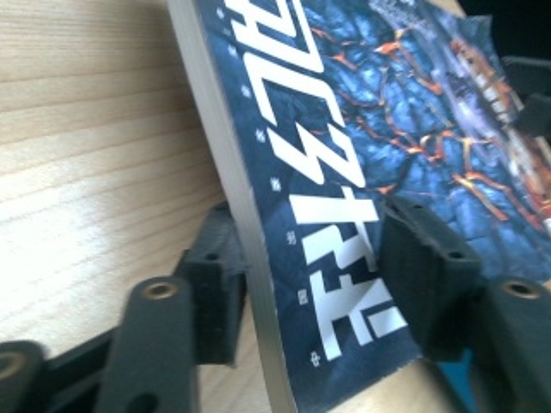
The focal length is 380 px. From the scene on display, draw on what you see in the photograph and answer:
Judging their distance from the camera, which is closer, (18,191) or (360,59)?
(18,191)

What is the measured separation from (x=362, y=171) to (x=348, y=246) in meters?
0.03

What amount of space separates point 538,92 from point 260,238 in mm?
299

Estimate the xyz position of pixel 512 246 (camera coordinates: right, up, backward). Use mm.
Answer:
(120, -21, -188)

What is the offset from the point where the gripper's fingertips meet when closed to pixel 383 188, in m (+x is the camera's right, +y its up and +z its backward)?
(0.027, 0.014, -0.014)

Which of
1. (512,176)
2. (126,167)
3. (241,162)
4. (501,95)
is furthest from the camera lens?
(501,95)

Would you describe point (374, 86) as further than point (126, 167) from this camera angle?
Yes

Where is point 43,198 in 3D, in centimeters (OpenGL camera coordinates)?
(-7.4, 0.2, -11.9)

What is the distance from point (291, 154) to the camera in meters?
0.10

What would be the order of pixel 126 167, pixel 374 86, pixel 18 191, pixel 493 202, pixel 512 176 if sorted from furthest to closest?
pixel 512 176
pixel 493 202
pixel 374 86
pixel 126 167
pixel 18 191

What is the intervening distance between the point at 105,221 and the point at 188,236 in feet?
0.10

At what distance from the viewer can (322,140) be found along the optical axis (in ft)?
0.36

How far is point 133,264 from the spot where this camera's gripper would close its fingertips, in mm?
61

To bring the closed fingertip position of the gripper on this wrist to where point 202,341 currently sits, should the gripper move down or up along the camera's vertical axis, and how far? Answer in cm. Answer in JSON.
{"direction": "down", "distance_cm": 1.9}

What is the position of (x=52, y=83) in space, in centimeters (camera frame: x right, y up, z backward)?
(-8.0, 4.4, -13.3)

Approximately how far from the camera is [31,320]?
0.343ft

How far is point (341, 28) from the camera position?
0.16 meters

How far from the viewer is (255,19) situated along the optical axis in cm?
10.6

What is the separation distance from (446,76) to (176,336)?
211mm

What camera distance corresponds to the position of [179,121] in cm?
16.1

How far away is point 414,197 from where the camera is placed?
0.14m

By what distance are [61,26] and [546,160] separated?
0.29 m

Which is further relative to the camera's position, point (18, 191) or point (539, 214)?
point (539, 214)

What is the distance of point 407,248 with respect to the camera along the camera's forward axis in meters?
0.09

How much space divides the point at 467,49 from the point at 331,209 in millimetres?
204

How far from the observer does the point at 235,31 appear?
0.10 meters

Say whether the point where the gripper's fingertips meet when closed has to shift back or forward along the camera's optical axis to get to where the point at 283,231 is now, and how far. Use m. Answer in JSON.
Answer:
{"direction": "back", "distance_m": 0.024}
